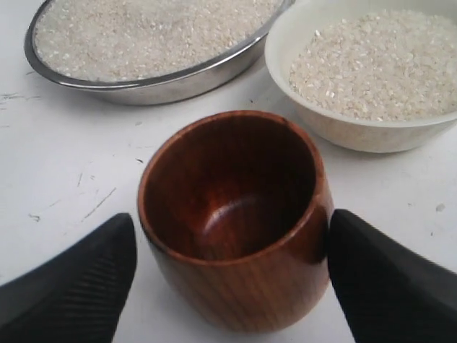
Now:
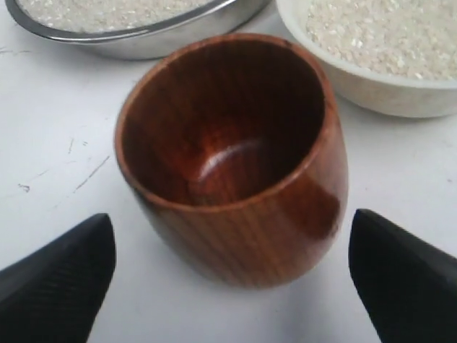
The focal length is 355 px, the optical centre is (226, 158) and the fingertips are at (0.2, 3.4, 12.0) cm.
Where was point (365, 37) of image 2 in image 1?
[337, 90]
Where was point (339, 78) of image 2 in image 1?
[316, 120]
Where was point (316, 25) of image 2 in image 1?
[297, 80]
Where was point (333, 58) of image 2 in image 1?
[311, 105]
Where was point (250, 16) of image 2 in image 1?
[242, 70]
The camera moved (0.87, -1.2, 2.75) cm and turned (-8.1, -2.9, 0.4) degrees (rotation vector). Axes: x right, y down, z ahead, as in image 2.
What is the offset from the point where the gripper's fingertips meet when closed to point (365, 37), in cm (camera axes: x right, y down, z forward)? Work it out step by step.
Match in image 1: (337, 90)
Lens distortion: small
Without the rotation = (337, 90) rotated by (8.1, 2.9, -0.4) degrees = (361, 34)
Parallax in x = 361 - 365 = -4 px, too small to triangulate
Depth ~ 16.7 cm
Right of the camera = (x - centre x) * depth / focal length = (365 - 226) * 16.7 / 355 = 6.5 cm
Down from the camera = (y - centre y) * depth / focal length = (37 - 158) * 16.7 / 355 = -5.7 cm
Offset = (right, down, depth) - fingertips = (6.5, -5.7, 16.7) - (0.2, 3.4, 12.0) = (6.3, -9.1, 4.7) cm
Would the fingertips close on that exact spot? no
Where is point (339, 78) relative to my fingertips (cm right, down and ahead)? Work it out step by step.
Match in image 1: (316, 120)
Lens distortion: small
Without the rotation = (316, 120) rotated by (8.1, 2.9, -0.4) degrees = (338, 66)
Parallax in y = 66 - 78 = -12 px
Pixels from centre = 66 - 158 = -92 px
Depth = (focal length * move down - pixels from centre * move ahead) / parallax = (355 * (-1.2) - (-92) * 2.75) / (-12) = (-426 - (-253)) / (-12) = -173 / (-12) = 14.4 cm
Right of the camera = (x - centre x) * depth / focal length = (339 - 226) * 14.4 / 355 = 4.6 cm
Down from the camera = (y - centre y) * depth / focal length = (78 - 158) * 14.4 / 355 = -3.2 cm
Offset = (right, down, depth) - fingertips = (4.6, -3.2, 14.4) - (0.2, 3.4, 12.0) = (4.4, -6.6, 2.4) cm
Would the fingertips close on that exact spot? no
